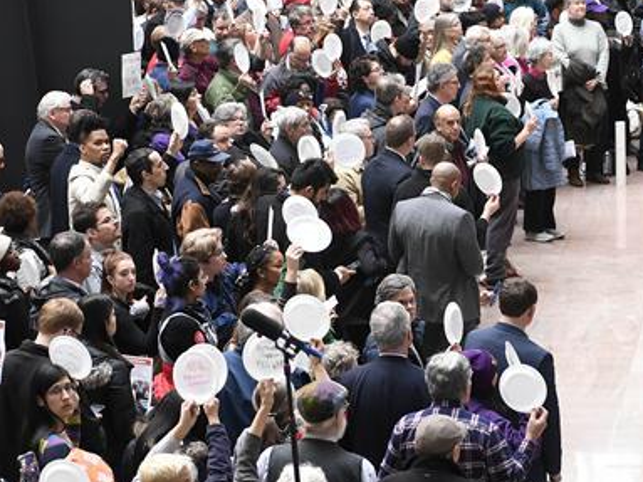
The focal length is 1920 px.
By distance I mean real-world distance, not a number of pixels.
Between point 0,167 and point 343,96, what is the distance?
13.2 ft

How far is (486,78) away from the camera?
13.5m

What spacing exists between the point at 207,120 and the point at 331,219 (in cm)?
239

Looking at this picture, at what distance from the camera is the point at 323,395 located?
739 cm

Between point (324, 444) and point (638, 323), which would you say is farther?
point (638, 323)

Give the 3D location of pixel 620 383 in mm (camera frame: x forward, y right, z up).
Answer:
(12413, 1934, -924)

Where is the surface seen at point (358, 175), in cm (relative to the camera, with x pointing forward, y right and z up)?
(1209, 23, 41)

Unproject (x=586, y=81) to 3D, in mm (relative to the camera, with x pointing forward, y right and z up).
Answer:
(16126, 2227, 1339)

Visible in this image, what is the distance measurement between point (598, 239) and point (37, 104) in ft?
16.0

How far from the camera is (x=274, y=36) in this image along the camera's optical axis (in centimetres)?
1649

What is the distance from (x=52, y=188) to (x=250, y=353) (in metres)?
4.47

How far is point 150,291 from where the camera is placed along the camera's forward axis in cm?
1035

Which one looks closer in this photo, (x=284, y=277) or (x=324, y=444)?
(x=324, y=444)

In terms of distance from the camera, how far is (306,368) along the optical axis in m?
8.17

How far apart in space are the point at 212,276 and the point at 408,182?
2.50 metres

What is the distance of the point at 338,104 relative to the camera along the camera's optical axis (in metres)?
13.8

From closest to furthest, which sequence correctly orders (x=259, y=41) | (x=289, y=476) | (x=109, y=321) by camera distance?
1. (x=289, y=476)
2. (x=109, y=321)
3. (x=259, y=41)

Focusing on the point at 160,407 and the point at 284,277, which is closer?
the point at 160,407

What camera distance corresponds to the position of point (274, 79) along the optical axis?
560 inches

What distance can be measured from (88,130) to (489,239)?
3.75 m

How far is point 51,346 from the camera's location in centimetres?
800

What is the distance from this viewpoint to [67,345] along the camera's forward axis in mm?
7956

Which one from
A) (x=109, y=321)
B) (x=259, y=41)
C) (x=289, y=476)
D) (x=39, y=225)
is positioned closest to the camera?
(x=289, y=476)
